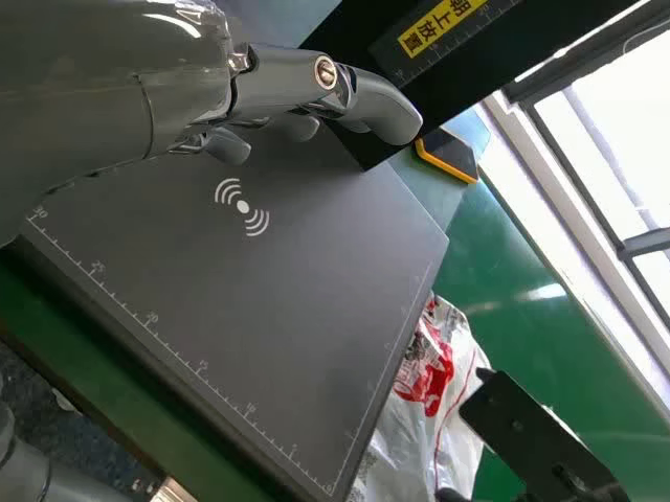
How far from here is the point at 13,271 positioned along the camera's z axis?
0.845 ft

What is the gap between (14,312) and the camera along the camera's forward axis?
0.837 ft

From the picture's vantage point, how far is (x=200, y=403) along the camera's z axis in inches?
11.26

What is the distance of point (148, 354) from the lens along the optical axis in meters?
0.276

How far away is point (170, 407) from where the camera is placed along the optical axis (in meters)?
0.288

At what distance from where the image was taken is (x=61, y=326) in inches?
10.52
